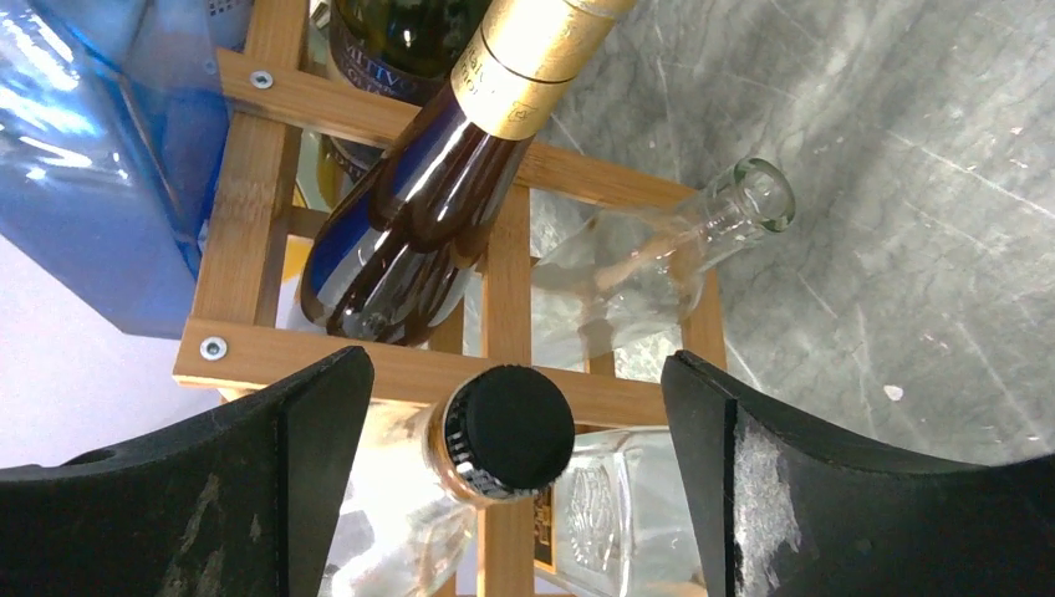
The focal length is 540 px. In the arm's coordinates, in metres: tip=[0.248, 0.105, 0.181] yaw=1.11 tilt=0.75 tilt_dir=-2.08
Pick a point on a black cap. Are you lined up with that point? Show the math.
Black cap: at (506, 422)
Where the gripper would land if lowered straight down: (708, 199)
Offset right in the picture ≈ 0.020 m (measured parallel to the ground, though from here the point appears left of the landing spot)
Offset up in the picture ≈ 0.020 m (measured parallel to the ground, though from here the point appears below the landing spot)
Picture right, in the arm's axes = (cos(yaw), sin(yaw)) = (cos(1.11), sin(1.11)) = (0.445, 0.896)
Picture up, in the arm's axes = (-sin(yaw), cos(yaw)) = (-0.896, 0.445)
Move = offset right × picture right + offset up × picture up = 0.020 × (0.445, 0.896) + 0.020 × (-0.896, 0.445) = (-0.009, 0.027) m
Goal = tip + move = (0.248, 0.105) + (-0.009, 0.027) = (0.239, 0.132) m
Length of the move = √((-0.009)² + 0.027²) = 0.028 m
Lined up (within 0.02 m)? 0.028 ≥ 0.02, so no
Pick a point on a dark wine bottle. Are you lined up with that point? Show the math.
Dark wine bottle: at (401, 241)
Where the gripper would land if lowered straight down: (708, 199)
Offset right in the picture ≈ -0.081 m
Offset up in the picture ≈ -0.017 m
Picture right, in the arm's axes = (cos(yaw), sin(yaw)) = (cos(1.11), sin(1.11)) = (0.445, 0.896)
Picture up, in the arm's axes = (-sin(yaw), cos(yaw)) = (-0.896, 0.445)
Move = offset right × picture right + offset up × picture up = -0.081 × (0.445, 0.896) + (-0.017) × (-0.896, 0.445) = (-0.021, -0.080) m
Goal = tip + move = (0.248, 0.105) + (-0.021, -0.080) = (0.227, 0.025) m
Length of the move = √((-0.021)² + (-0.080)²) = 0.083 m
Lined up (within 0.02 m)? 0.083 ≥ 0.02, so no
